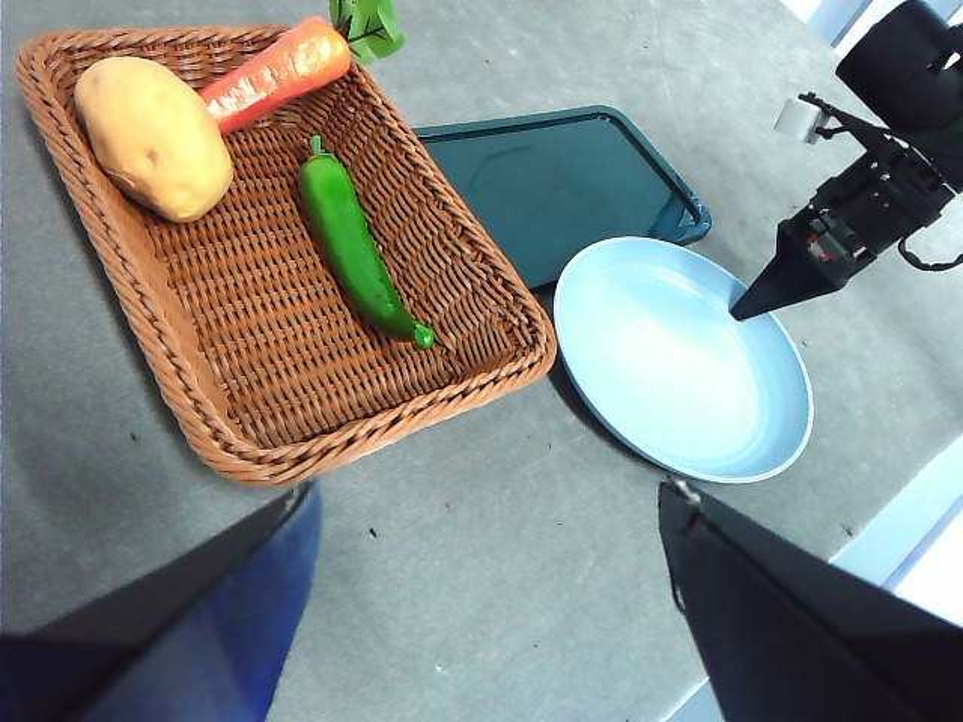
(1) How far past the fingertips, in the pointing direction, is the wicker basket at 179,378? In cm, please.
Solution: 15.1 centimetres or so.
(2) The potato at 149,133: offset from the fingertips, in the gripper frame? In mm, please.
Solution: You'd move 173 millimetres left, 59 millimetres up and 250 millimetres forward.
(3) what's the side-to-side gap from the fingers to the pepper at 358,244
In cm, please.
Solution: My estimate is 7.7 centimetres left.
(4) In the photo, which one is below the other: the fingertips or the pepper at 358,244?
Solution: The fingertips appear below the pepper at 358,244 in the photo.
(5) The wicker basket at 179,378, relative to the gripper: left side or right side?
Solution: Left, that's it.
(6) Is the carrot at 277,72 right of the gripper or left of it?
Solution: Left, no doubt.
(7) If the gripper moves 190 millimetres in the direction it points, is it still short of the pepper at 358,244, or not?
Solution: Yep
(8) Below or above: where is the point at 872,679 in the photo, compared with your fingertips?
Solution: The point at 872,679 appears below the fingertips in the photo.
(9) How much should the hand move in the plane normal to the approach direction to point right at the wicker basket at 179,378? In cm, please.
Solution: Go 13.1 centimetres left and 3.5 centimetres down.
